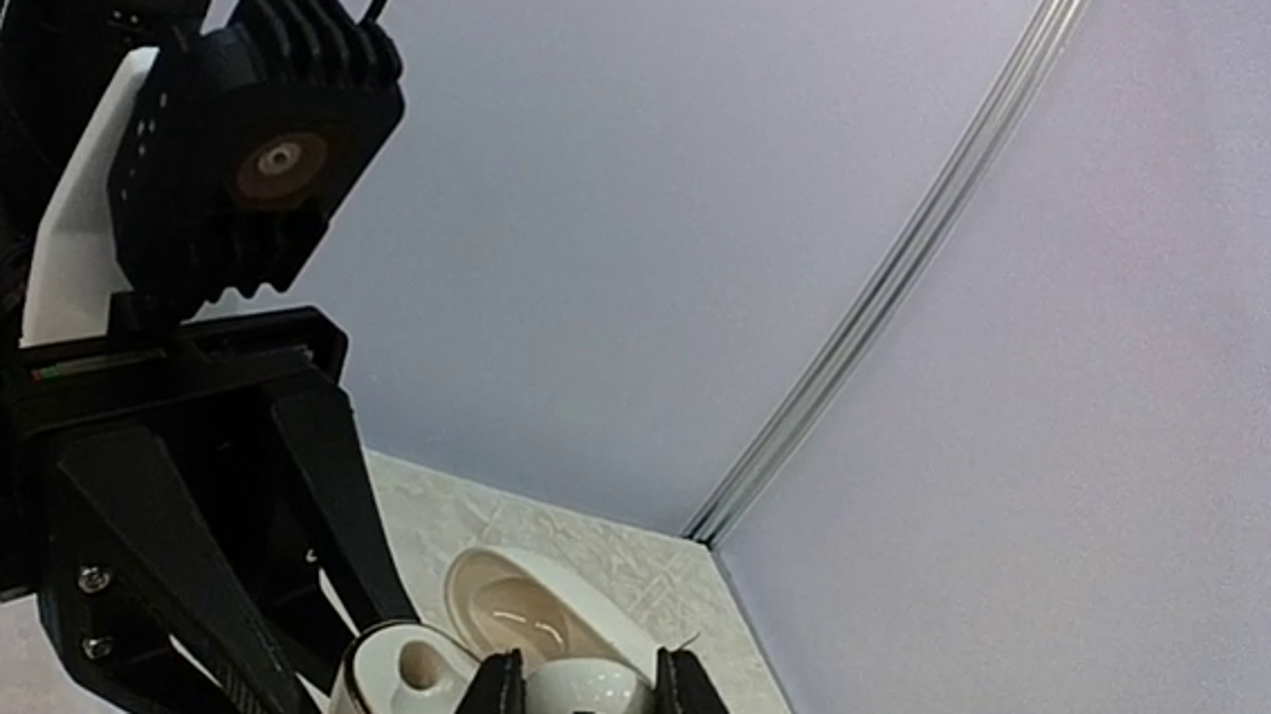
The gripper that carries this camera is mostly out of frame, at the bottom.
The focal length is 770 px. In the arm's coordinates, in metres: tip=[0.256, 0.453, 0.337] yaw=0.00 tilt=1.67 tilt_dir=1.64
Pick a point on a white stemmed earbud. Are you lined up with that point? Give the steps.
White stemmed earbud: pixel (587, 703)
Spot straight below the gripper: (586, 685)
Offset right in the image ≈ -0.002 m
Offset up in the image ≈ -0.008 m
Image right, in the arm's axes = (cos(yaw), sin(yaw)) = (cos(0.00), sin(0.00)) = (1.000, 0.000)
Image up, in the arm's axes = (-sin(yaw), cos(yaw)) = (0.000, 1.000)
Move = offset right × image right + offset up × image up = -0.002 × (1.000, 0.000) + (-0.008) × (0.000, 1.000) = (-0.002, -0.008) m
Goal = tip + move = (0.256, 0.453) + (-0.002, -0.008) = (0.254, 0.445) m
Distance to move = √((-0.002)² + (-0.008)²) = 0.008 m
Lined up (within 0.02 m)? 0.008 < 0.02, so yes
